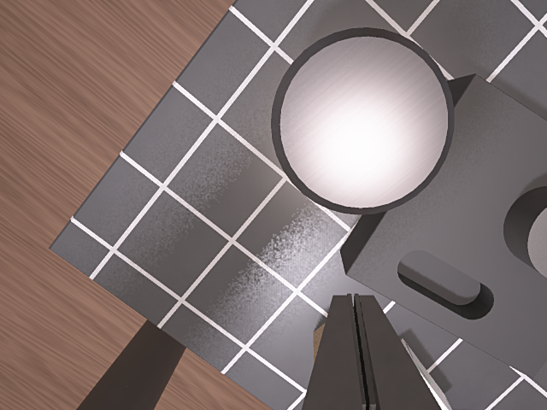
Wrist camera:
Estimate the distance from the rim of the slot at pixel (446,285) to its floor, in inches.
0.8
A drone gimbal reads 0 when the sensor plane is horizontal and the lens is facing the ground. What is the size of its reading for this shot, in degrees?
13
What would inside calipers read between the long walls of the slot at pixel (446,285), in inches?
0.9
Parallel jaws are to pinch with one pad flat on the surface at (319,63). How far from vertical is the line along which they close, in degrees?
0
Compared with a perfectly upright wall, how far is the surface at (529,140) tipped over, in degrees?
90
